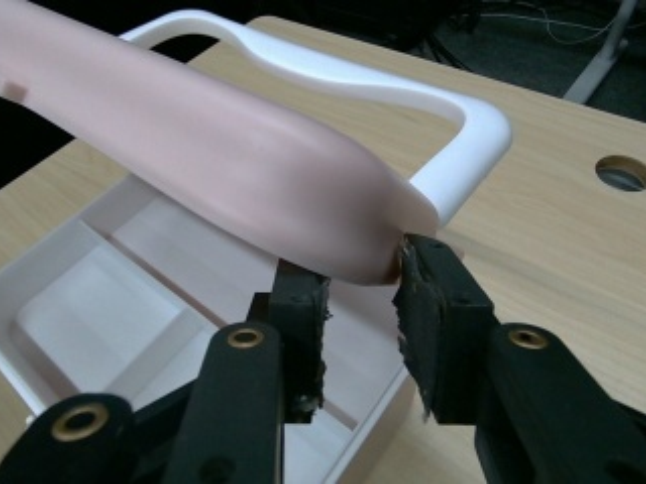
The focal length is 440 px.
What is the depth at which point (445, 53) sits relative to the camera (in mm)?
1625

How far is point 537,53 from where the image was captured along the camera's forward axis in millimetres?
1572

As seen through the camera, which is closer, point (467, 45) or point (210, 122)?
point (210, 122)

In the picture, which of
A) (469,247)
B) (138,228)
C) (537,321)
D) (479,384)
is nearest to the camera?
(479,384)

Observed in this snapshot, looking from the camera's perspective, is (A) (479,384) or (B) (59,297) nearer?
(A) (479,384)

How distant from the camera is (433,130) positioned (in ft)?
1.550

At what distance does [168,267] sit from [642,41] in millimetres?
1891

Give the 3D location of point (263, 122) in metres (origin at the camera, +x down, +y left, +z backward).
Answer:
(-0.023, 0.011, -0.084)

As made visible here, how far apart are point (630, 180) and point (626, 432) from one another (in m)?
0.461

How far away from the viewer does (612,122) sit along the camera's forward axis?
453 mm

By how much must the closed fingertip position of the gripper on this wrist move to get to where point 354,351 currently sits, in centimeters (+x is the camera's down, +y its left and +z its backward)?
(4.7, -0.7, -11.0)

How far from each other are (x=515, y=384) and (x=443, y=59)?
1759 millimetres

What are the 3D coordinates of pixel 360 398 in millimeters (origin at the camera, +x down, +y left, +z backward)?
(74, -18, -207)

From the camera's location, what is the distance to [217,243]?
276 millimetres

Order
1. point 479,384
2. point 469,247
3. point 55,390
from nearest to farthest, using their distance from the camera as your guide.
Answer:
point 479,384 → point 55,390 → point 469,247

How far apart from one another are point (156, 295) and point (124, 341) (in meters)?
0.031

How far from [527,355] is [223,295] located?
209mm

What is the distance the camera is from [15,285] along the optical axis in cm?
25.3

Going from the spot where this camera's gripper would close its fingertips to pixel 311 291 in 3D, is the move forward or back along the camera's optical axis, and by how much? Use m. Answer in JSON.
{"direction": "back", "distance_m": 0.031}

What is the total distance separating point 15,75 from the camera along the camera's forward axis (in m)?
0.112

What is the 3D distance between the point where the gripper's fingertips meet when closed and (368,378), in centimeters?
11.7

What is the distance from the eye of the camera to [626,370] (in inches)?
11.95

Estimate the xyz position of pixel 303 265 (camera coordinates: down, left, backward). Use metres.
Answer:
(0.005, 0.004, -0.090)

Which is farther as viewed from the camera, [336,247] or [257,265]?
[257,265]

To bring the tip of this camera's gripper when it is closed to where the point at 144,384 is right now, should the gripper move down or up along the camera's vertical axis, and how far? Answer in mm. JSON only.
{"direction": "down", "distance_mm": 64}

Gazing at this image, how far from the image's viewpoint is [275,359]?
0.067m

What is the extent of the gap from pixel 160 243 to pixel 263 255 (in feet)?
0.226
